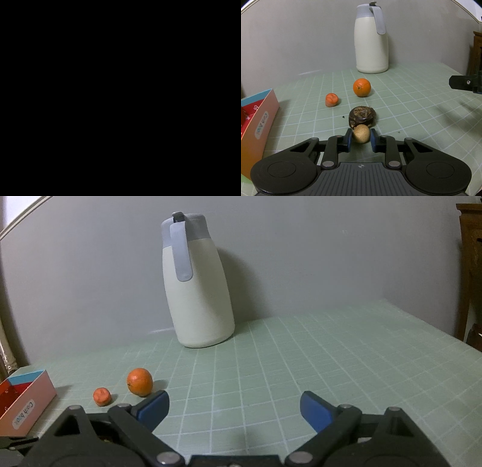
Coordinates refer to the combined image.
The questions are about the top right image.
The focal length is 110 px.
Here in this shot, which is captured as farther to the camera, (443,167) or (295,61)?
(295,61)

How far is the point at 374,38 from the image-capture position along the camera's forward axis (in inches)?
12.80

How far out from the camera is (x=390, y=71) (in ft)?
1.356

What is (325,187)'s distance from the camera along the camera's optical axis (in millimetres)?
41

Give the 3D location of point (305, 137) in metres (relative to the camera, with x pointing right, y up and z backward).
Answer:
(-0.095, -0.058, -0.171)

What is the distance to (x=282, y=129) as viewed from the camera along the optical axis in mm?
189

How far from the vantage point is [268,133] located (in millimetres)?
172

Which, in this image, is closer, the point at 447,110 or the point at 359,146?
the point at 359,146

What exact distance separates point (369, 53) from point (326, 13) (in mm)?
275

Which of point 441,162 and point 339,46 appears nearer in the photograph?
point 441,162

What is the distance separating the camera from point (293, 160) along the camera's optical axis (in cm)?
5.6

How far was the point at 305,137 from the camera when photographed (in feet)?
0.565

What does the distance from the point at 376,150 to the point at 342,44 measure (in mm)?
467

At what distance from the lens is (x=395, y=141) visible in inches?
3.63

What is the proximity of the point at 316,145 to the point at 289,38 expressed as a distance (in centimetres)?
51.7

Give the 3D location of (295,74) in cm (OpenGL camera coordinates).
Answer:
(-31.4, 14.5, -45.9)

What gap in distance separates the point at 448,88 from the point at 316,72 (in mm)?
536
